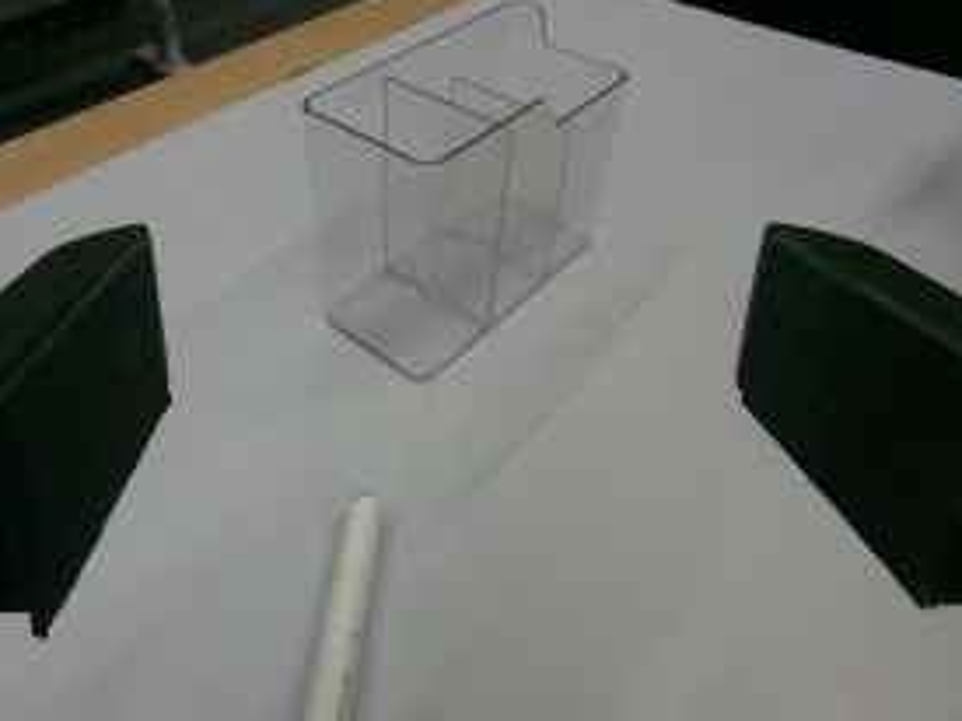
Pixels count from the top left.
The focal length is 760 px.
how far apart the organizer @ x=456, y=197 and the pen @ x=344, y=617 -> approx. 13.6 centimeters
Estimate how far from the lens the organizer is. -> approx. 25.2 centimeters
How far is the pen from me, looking through this camera? -> approx. 22.6 centimeters
Would the organizer go between two walls 10 centimeters apart? -> no
